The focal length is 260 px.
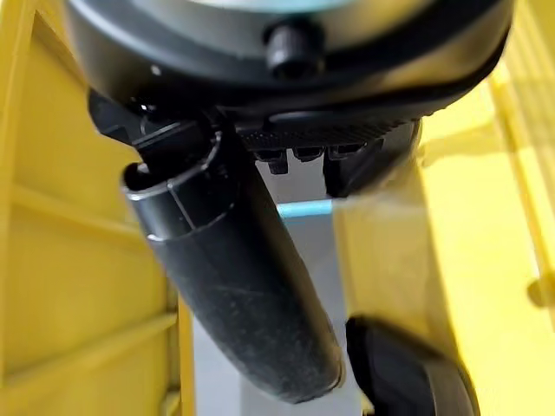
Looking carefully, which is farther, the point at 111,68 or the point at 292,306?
the point at 292,306

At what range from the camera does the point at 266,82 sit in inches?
1.95

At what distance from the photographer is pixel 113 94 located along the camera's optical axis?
57 mm

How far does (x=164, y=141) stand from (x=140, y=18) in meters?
0.025

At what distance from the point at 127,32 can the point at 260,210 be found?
1.79 inches

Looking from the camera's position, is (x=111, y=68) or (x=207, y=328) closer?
(x=111, y=68)

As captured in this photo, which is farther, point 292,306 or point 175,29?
point 292,306

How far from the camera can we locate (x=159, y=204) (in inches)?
2.44

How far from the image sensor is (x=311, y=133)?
69mm

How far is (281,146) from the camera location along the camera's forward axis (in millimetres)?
79

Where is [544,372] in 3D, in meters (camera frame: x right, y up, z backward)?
(0.172, -0.101, -0.163)

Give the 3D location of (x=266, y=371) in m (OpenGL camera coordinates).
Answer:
(-0.004, -0.053, -0.090)

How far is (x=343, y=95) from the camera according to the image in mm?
54

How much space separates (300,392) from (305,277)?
0.154 feet

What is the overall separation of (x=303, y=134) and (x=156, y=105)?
36 mm

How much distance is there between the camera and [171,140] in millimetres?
63

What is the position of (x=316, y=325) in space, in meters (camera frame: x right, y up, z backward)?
(0.013, -0.038, -0.089)

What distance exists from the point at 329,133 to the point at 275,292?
4.8 cm

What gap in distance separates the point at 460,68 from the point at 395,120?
1.5 cm

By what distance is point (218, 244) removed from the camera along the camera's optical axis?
0.220 ft

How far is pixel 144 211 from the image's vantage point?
0.063m
